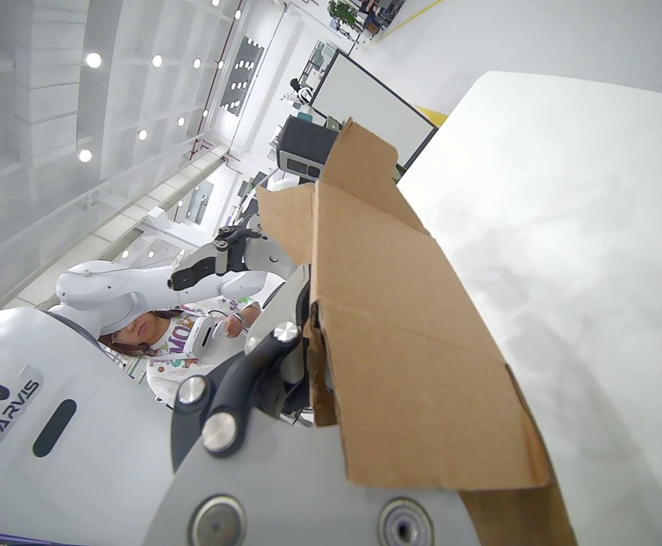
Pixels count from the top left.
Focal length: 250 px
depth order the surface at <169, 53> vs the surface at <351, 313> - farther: the surface at <169, 53>
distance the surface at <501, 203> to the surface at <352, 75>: 141.4 cm
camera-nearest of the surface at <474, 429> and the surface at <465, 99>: the surface at <474, 429>
